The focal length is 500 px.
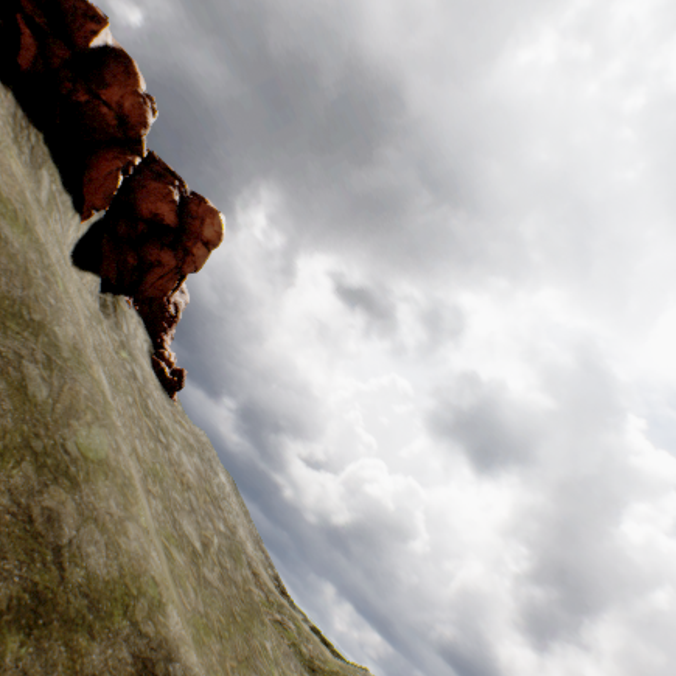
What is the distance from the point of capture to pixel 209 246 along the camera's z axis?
32.5 metres

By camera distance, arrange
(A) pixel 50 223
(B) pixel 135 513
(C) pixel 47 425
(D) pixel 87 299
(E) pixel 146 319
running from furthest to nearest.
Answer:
(E) pixel 146 319
(D) pixel 87 299
(A) pixel 50 223
(B) pixel 135 513
(C) pixel 47 425

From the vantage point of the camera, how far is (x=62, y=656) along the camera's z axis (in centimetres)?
1013

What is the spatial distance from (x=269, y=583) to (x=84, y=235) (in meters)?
38.2

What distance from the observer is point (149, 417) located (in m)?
24.9

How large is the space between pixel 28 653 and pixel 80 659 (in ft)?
4.23

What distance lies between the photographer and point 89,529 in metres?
12.3

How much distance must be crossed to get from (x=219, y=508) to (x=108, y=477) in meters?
16.3

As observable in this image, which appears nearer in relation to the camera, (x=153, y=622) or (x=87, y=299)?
(x=153, y=622)

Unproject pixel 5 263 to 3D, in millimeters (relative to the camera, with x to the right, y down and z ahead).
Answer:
(-8428, -1986, 12925)

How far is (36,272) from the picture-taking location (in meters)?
14.3

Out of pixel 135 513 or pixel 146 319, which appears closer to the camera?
pixel 135 513

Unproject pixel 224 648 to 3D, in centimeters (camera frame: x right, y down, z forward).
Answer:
(-437, 1192, 2080)

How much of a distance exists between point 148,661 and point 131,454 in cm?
881

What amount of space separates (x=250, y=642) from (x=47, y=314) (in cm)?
1774

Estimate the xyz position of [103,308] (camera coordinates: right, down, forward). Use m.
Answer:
(-11.73, -1.66, 25.48)

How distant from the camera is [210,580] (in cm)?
2304

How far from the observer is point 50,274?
15.5m

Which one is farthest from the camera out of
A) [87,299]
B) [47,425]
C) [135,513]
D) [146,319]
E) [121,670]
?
[146,319]

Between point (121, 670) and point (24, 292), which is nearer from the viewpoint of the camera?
point (121, 670)

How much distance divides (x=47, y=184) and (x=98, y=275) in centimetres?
636

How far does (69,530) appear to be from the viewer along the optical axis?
11.6m

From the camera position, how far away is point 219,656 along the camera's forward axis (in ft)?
65.6
